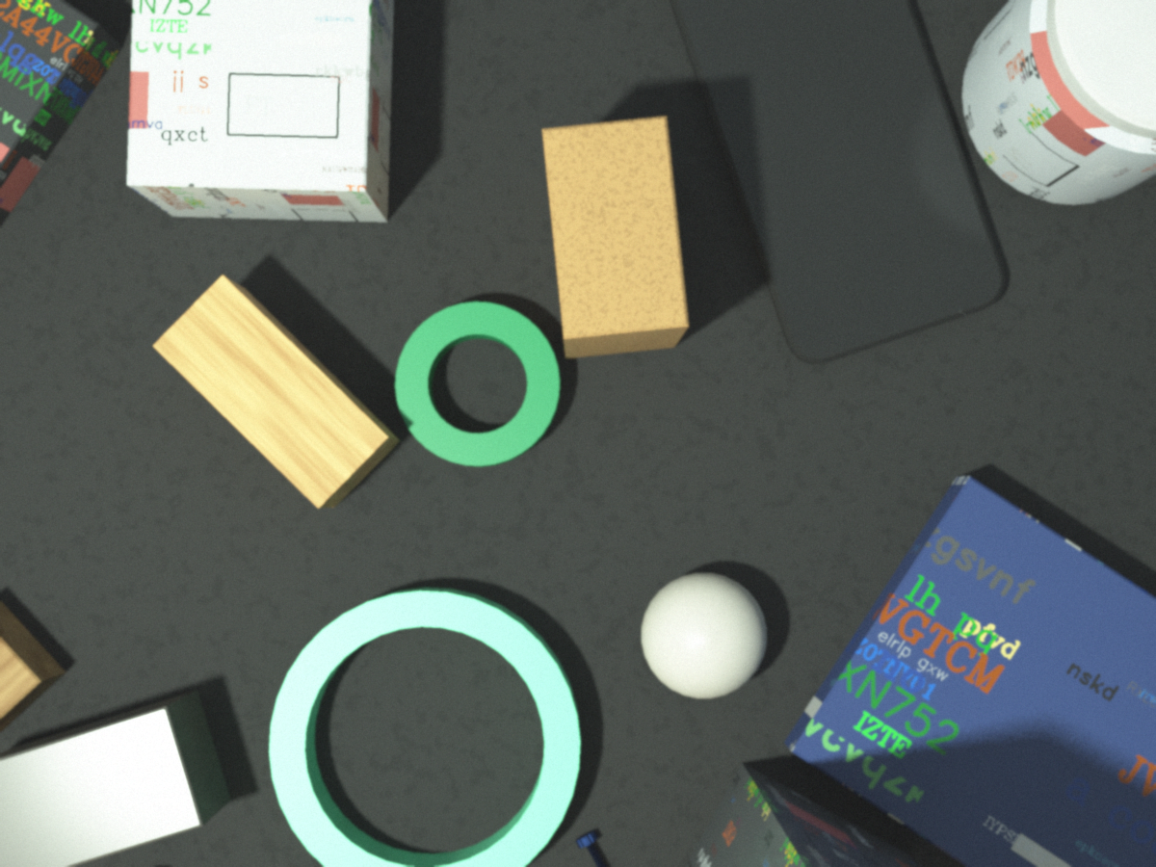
the ball distance from lens: 62.9 cm.
depth to the box @ x=616, y=236: 58.5 cm.
object width the block @ x=276, y=393: 3.2 cm.
the block @ x=276, y=393 long side: 7.5 cm.
